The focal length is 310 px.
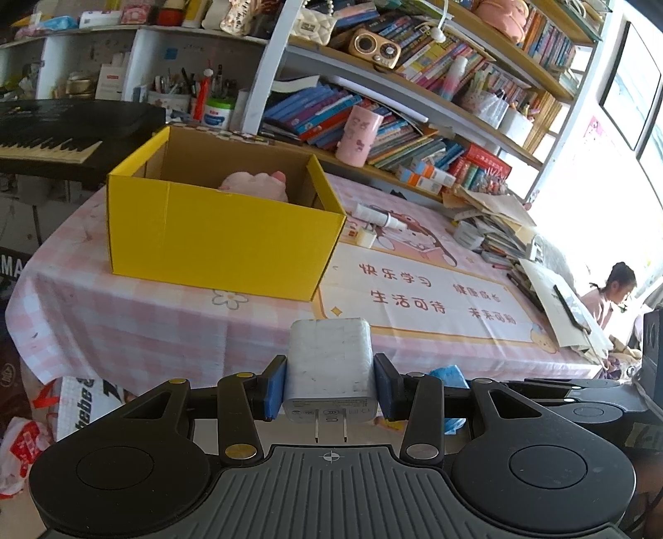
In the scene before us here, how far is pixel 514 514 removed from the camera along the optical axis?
3.7 centimetres

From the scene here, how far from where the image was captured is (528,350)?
463 mm

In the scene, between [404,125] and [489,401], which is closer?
[489,401]

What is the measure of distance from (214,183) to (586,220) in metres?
1.76

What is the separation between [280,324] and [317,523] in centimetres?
28.2

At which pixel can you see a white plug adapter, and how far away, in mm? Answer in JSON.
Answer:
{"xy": [330, 365], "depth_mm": 131}

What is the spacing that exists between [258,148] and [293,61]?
25.13 inches

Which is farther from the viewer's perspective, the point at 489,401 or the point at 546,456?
the point at 489,401

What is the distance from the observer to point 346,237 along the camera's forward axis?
523 mm

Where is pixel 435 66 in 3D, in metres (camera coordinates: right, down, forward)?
(0.295, -0.629, 0.693)

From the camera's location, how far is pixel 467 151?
2.936ft

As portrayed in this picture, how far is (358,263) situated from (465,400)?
0.39m

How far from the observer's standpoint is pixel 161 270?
28.4cm

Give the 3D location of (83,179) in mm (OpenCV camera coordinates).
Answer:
(-472, -199, 415)

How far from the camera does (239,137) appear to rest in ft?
2.14

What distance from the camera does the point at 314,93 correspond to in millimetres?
727

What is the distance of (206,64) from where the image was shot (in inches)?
29.50
